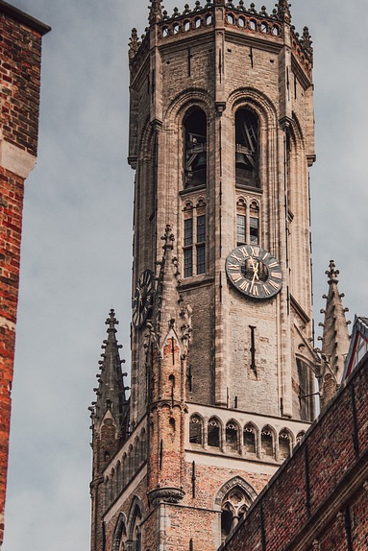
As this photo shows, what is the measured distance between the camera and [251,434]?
211 feet

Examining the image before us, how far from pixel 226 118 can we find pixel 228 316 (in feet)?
37.8

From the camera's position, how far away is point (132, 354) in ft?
234

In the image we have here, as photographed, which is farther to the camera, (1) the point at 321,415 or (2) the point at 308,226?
(2) the point at 308,226

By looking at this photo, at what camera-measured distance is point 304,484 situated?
68.7ft

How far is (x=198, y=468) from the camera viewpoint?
204ft

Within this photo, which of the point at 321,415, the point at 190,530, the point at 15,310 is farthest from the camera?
the point at 190,530

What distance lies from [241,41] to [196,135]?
615 centimetres

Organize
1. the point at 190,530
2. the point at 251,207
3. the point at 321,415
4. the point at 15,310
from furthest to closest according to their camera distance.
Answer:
the point at 251,207 → the point at 190,530 → the point at 321,415 → the point at 15,310

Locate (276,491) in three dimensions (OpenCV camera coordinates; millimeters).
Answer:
(1309, 3078, 21976)

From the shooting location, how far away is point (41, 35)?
14398 mm

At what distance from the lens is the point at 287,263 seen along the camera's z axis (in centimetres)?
7214

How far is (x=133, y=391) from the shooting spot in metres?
70.0

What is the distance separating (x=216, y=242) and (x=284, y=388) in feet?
26.1

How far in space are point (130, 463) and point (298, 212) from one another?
54.3 feet

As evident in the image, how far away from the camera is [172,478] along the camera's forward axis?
61.4 metres

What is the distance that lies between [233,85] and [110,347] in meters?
14.5

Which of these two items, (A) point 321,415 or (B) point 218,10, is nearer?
(A) point 321,415

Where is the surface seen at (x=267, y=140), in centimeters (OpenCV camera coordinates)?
(407, -655, 7577)

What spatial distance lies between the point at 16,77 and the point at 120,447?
181ft

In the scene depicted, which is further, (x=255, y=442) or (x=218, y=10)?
(x=218, y=10)

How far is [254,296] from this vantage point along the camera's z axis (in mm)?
69699

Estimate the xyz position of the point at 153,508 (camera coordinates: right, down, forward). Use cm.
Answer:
(-121, 916, 6096)
